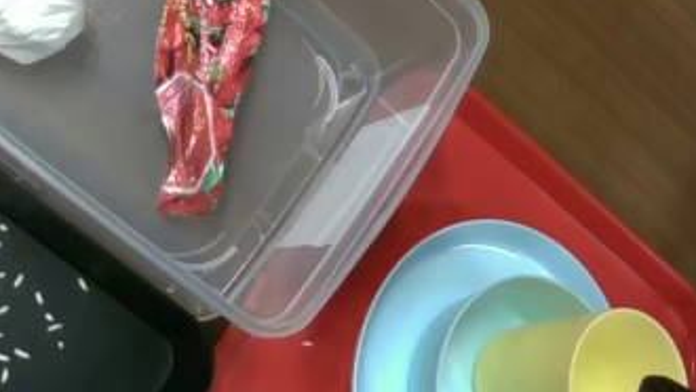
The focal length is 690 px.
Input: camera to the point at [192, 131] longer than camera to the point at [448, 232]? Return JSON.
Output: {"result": false}
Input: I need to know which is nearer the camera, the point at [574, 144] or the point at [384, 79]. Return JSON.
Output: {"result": "point at [384, 79]"}
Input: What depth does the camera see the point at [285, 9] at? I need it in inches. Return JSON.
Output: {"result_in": 15.1}
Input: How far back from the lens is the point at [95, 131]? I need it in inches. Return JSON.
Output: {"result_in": 12.9}
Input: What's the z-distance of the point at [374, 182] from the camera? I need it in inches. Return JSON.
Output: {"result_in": 11.5}
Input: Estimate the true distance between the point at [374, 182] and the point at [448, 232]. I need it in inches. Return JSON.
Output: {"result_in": 4.9}
